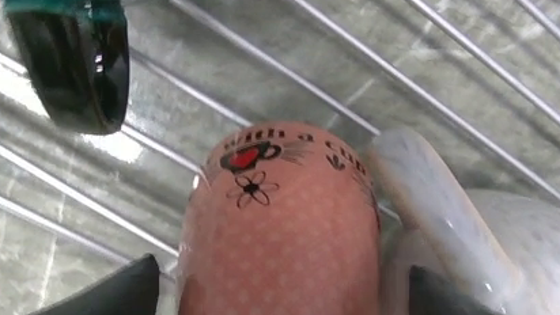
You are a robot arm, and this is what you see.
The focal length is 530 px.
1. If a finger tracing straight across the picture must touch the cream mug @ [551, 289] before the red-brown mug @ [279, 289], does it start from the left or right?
Right
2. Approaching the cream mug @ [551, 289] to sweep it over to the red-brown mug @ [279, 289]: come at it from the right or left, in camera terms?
Right
